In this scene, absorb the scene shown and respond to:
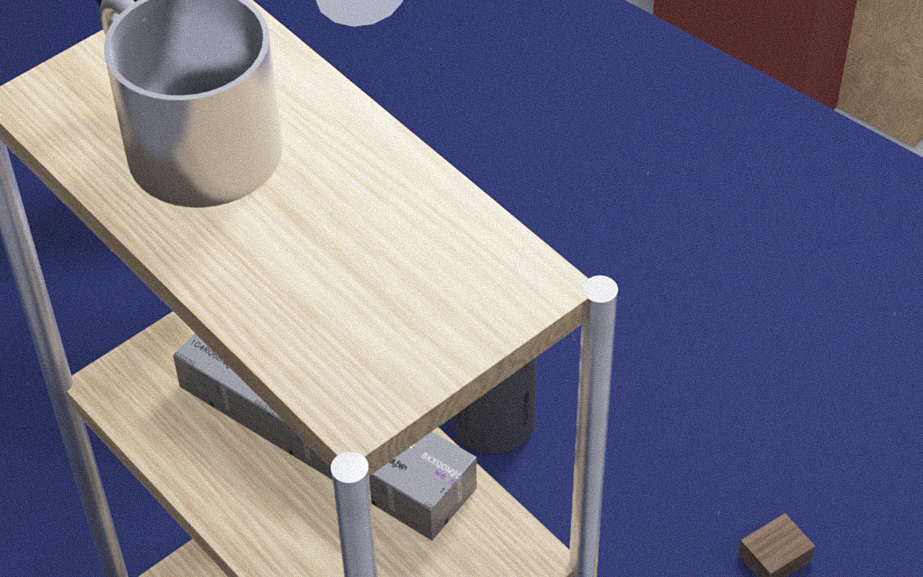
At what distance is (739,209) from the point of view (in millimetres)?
1657

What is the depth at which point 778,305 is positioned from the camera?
1588 millimetres

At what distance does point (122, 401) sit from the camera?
120.3 centimetres

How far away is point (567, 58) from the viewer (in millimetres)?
1779

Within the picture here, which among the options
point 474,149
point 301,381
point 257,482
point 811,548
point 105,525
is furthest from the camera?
point 474,149

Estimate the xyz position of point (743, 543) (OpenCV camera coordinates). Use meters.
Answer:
(0.207, 0.188, 1.420)

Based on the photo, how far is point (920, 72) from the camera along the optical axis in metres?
2.599

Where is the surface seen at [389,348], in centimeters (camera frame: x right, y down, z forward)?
(-3.4, 2.8, 90.9)

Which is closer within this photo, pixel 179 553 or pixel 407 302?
pixel 407 302

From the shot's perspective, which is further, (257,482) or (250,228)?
(257,482)

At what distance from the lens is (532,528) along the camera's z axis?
1.139m

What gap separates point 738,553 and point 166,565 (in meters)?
0.424

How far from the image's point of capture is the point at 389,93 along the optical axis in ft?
5.753

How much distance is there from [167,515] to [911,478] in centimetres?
56.9

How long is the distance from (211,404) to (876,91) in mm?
1687

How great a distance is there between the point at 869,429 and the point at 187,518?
0.603 meters

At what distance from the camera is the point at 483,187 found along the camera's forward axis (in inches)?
66.06

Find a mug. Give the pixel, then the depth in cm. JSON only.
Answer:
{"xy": [198, 129], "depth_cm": 92.6}
